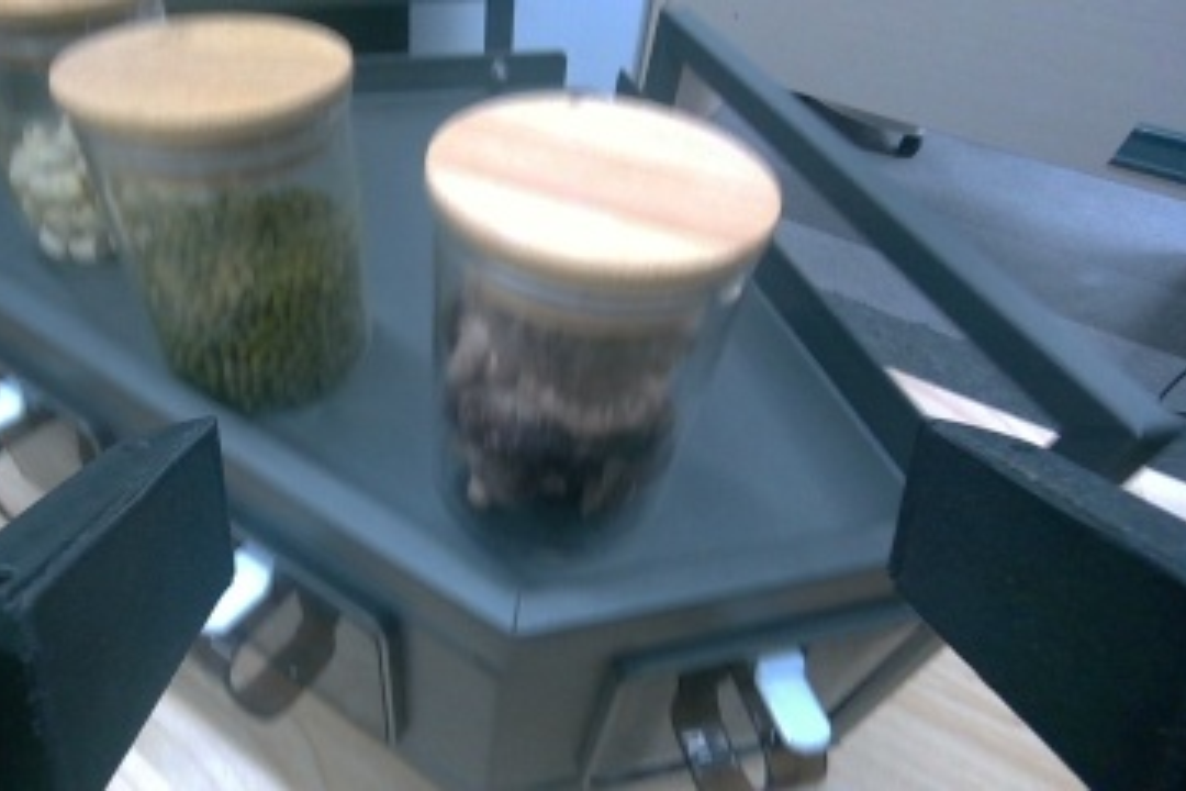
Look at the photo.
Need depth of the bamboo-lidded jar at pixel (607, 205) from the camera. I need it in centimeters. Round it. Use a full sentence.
Relative to the camera, the bamboo-lidded jar at pixel (607, 205) sits at a depth of 12 cm.
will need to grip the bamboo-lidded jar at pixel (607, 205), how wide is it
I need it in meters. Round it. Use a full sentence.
To fit around the bamboo-lidded jar at pixel (607, 205), the fingers should spread 0.06 m.
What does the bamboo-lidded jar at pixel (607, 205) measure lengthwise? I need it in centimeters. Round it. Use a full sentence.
Judging from the image, the bamboo-lidded jar at pixel (607, 205) is about 9 cm long.
